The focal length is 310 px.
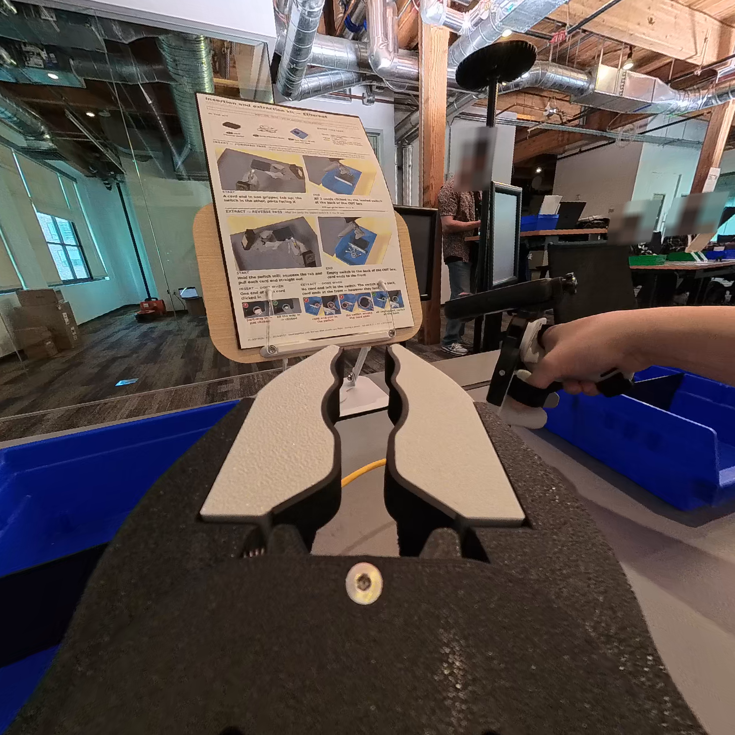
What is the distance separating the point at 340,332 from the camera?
48.4cm

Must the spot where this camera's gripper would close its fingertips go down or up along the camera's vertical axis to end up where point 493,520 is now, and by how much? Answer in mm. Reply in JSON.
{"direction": "down", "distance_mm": 39}

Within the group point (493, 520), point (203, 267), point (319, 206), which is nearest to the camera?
point (493, 520)

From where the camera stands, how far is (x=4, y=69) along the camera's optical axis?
275.4 centimetres

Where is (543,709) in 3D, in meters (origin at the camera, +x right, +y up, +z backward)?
(0.022, -0.042, -0.038)

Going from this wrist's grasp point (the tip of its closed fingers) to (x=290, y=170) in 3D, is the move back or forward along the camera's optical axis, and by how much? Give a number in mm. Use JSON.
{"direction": "forward", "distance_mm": 347}

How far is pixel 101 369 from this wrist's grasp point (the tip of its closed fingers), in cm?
415.0

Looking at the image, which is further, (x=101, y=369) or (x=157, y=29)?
(x=101, y=369)

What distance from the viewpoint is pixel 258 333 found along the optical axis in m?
0.444

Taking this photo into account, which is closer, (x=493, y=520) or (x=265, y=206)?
(x=493, y=520)

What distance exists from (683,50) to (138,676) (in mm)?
6537

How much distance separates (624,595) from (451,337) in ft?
10.958

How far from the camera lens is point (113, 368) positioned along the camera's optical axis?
3203 mm

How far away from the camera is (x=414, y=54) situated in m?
2.867

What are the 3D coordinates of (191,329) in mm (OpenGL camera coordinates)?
(-2856, 617, -4997)

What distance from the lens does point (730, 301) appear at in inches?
169.95

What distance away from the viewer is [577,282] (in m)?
1.209

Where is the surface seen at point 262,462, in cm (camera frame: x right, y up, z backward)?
(-2.5, -2.3, -7.4)

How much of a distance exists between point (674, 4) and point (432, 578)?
20.764ft

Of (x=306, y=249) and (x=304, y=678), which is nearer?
(x=304, y=678)

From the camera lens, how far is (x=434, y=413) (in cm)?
9.0

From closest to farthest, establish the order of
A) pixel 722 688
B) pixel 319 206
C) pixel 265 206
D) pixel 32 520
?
1. pixel 722 688
2. pixel 32 520
3. pixel 265 206
4. pixel 319 206

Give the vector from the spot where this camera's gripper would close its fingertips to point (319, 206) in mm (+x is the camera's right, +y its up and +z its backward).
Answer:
(-76, 250, -348)

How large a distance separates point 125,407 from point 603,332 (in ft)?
9.468

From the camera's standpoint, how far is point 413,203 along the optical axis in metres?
4.652

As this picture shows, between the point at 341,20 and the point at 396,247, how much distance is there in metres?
3.889

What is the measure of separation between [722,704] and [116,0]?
329.4 cm
